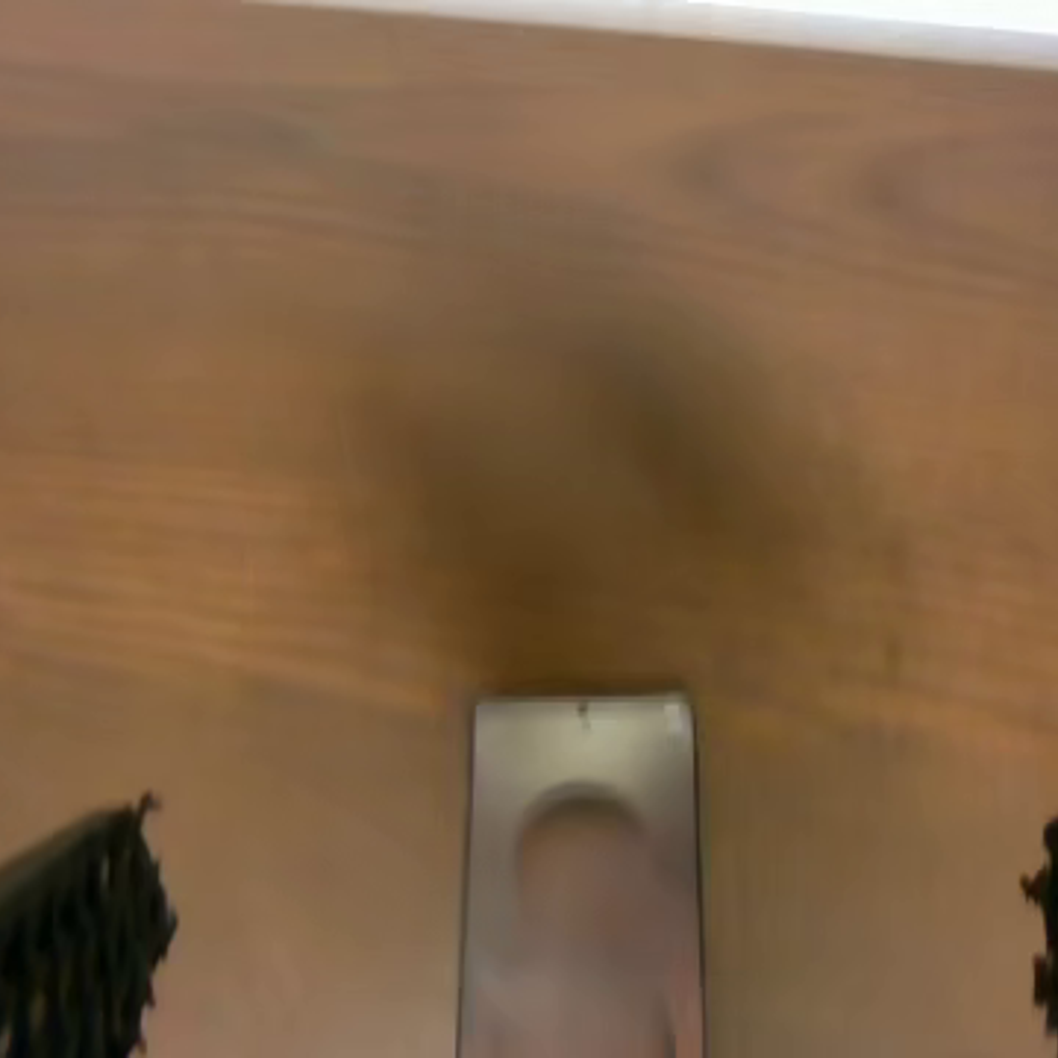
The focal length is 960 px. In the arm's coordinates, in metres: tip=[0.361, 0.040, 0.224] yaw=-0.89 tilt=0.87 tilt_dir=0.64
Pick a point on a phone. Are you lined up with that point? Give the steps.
Phone: pixel (580, 880)
Spot straight below the gripper: (587, 921)
Error right in the image ≈ -0.003 m
Error up in the image ≈ 0.013 m
Image right, in the arm's axes = (cos(yaw), sin(yaw)) = (cos(-0.89), sin(-0.89)) = (0.629, -0.777)
Image up, in the arm's axes = (-sin(yaw), cos(yaw)) = (0.777, 0.629)
Move = error right × image right + error up × image up = -0.003 × (0.629, -0.777) + 0.013 × (0.777, 0.629) = (0.008, 0.011) m
Goal = tip + move = (0.361, 0.040) + (0.008, 0.011) = (0.369, 0.051) m
Distance to move = √(0.008² + 0.011²) = 0.014 m
Lined up (within 0.02 m)? 0.014 < 0.02, so yes
